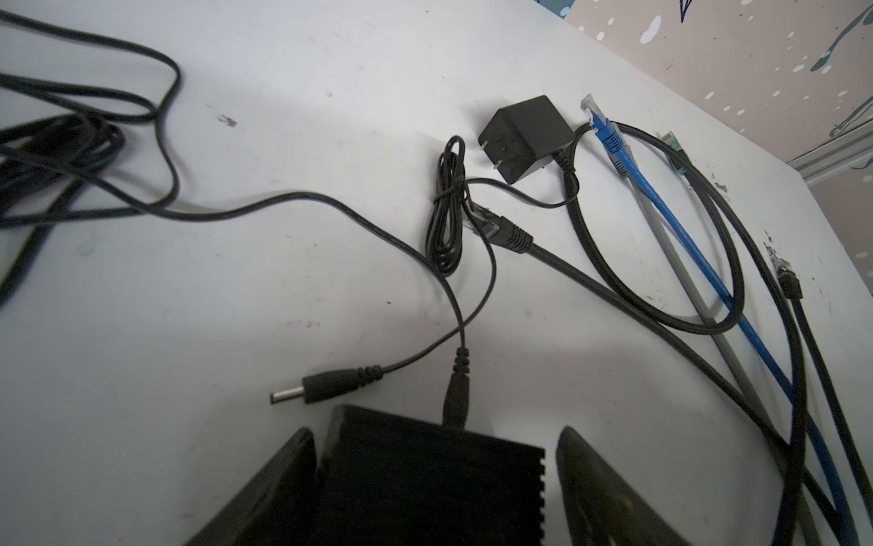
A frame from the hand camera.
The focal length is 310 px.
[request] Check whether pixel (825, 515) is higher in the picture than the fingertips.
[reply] Nope.
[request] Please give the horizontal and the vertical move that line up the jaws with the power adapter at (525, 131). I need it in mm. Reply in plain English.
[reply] Approximately 53 mm to the right and 74 mm up.
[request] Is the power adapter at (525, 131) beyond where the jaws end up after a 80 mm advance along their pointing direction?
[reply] yep
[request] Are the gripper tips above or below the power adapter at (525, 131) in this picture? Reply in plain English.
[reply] In the picture, the gripper tips are below the power adapter at (525, 131).
